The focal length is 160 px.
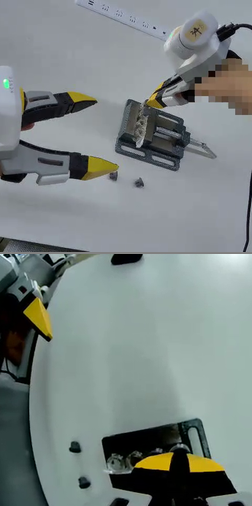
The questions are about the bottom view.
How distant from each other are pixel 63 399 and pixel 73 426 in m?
0.050

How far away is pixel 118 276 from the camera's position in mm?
331

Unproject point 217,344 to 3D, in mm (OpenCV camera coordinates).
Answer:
(132, -55, 196)

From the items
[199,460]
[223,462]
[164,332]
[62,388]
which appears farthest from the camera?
[62,388]

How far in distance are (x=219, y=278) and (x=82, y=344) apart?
0.318 meters

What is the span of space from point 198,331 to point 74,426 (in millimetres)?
244

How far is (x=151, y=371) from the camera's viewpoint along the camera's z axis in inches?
8.47

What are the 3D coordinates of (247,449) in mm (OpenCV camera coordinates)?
(146, 92, 137)

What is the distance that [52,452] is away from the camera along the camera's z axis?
0.755ft

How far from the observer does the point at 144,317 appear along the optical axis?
254 mm

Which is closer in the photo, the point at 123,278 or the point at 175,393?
the point at 175,393

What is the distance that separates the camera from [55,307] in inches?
14.59

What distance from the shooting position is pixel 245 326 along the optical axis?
189 millimetres

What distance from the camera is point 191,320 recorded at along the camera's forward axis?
0.223 meters

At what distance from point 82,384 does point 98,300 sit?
7.40 inches

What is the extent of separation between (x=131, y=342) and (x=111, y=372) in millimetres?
56

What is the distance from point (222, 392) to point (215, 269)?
304 millimetres

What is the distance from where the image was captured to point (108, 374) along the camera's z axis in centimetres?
23.6

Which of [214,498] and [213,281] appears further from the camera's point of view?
[213,281]

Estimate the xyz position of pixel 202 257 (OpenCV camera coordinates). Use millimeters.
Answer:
(171, -333, 283)

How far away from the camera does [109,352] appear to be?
249 millimetres

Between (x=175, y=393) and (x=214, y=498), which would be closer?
(x=214, y=498)

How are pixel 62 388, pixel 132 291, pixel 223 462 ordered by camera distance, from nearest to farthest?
pixel 223 462, pixel 62 388, pixel 132 291
